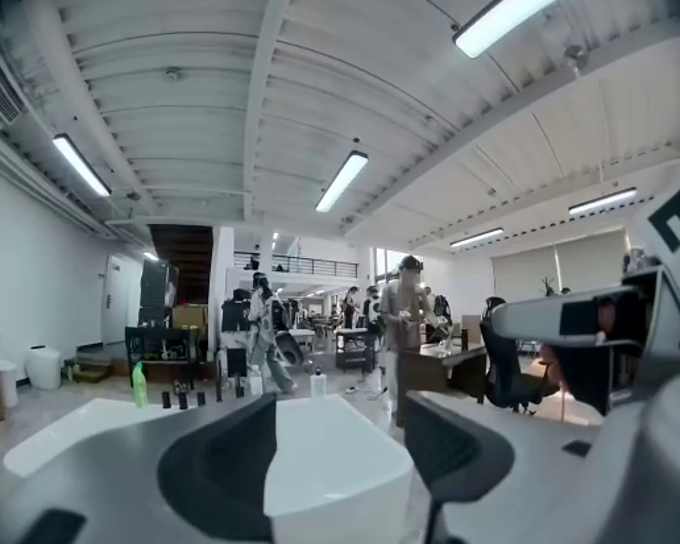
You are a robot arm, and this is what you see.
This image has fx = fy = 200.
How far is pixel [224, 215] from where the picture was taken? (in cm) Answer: The camera sees pixel [224, 215] at a depth of 301 cm.
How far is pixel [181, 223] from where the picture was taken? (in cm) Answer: The camera sees pixel [181, 223] at a depth of 284 cm.
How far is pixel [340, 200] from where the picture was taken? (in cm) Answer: The camera sees pixel [340, 200] at a depth of 308 cm.
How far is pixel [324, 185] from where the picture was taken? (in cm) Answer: The camera sees pixel [324, 185] at a depth of 268 cm.
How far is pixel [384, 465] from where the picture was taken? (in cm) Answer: The camera sees pixel [384, 465] at a depth of 45 cm.
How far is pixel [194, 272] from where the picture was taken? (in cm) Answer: The camera sees pixel [194, 272] at a depth of 340 cm.
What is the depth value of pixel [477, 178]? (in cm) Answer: Pixel [477, 178] has a depth from the camera of 230 cm.
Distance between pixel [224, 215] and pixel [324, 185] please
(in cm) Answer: As the crow flies, pixel [224, 215] to pixel [324, 185] is 173 cm.
